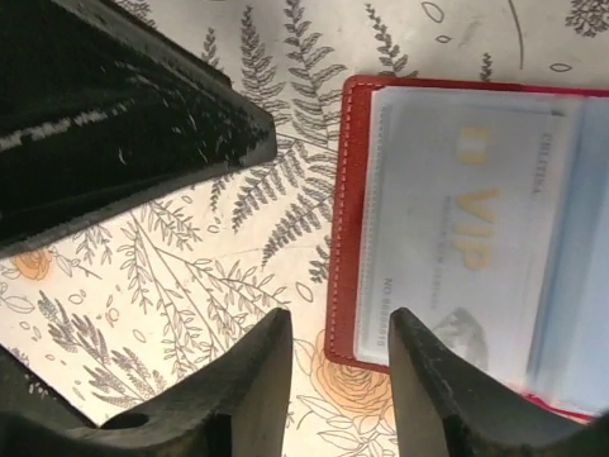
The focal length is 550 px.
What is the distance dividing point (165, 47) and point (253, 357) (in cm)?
7.5

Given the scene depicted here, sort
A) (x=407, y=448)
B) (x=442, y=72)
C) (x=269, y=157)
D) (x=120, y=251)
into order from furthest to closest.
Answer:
(x=120, y=251)
(x=442, y=72)
(x=269, y=157)
(x=407, y=448)

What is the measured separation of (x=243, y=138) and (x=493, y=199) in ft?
0.260

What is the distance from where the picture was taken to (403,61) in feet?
0.597

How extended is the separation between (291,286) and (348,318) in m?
0.027

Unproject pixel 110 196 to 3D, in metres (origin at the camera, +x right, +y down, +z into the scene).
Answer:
(-0.047, -0.008, 0.137)

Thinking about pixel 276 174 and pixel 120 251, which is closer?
pixel 276 174

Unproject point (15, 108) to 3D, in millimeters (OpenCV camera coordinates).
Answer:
(-62, -26, 123)

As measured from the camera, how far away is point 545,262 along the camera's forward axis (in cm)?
16.4

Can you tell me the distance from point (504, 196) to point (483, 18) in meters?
0.056

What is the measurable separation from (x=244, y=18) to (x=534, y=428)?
0.587 ft

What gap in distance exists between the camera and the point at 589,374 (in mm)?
163

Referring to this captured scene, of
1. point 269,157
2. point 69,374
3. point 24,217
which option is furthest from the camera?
point 69,374

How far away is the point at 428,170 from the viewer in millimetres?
176

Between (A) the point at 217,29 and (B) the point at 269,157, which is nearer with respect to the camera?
(B) the point at 269,157

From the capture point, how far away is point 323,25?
7.56 inches

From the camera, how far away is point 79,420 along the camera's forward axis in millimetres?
282

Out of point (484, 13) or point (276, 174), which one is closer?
point (484, 13)

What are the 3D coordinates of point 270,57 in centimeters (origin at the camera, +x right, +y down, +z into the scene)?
(-1.2, -6.2, 20.3)

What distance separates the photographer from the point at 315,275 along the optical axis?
20.9 cm

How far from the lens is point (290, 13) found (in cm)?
19.7

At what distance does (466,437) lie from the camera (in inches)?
2.46

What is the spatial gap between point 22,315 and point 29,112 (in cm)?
19.7
